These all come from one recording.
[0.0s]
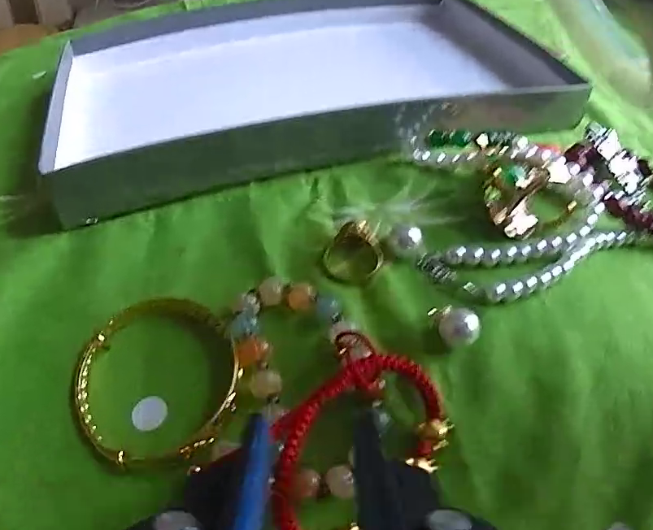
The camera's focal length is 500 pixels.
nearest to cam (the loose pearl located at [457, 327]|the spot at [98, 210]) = loose pearl located at [457, 327]
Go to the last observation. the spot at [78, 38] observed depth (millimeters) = 287
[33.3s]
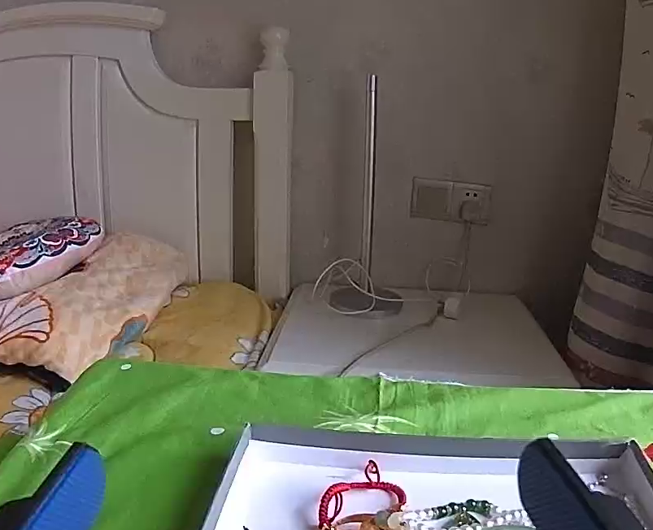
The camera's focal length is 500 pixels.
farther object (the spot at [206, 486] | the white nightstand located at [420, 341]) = white nightstand located at [420, 341]
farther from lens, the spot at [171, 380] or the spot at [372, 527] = spot at [171, 380]
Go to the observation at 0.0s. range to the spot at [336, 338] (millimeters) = 167
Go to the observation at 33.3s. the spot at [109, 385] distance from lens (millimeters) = 421
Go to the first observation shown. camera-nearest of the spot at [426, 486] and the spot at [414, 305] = spot at [426, 486]
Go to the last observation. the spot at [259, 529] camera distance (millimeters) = 270
